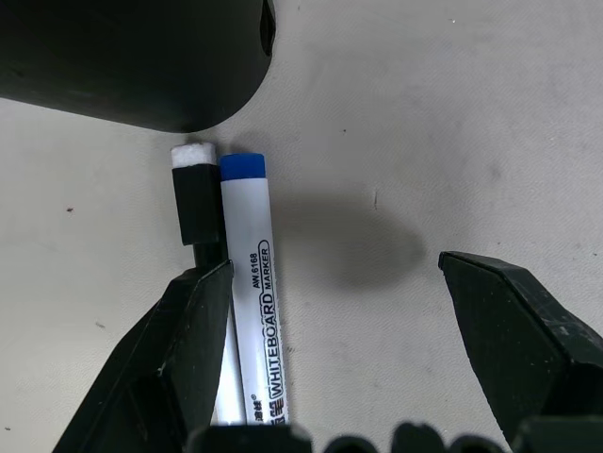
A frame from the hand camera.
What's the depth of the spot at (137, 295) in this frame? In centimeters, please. The camera sees the spot at (137, 295) at a depth of 12.9 cm.
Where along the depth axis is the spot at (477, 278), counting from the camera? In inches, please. The spot at (477, 278) has a depth from the camera of 3.4 in.
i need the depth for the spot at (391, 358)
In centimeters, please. In this image, the depth of the spot at (391, 358) is roughly 12.3 cm.
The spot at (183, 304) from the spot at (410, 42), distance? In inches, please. The distance separating the spot at (183, 304) and the spot at (410, 42) is roughly 3.9 in.
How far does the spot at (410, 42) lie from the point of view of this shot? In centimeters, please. The z-distance from the camera to the spot at (410, 42) is 11.1 cm.
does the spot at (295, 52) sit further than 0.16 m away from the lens No
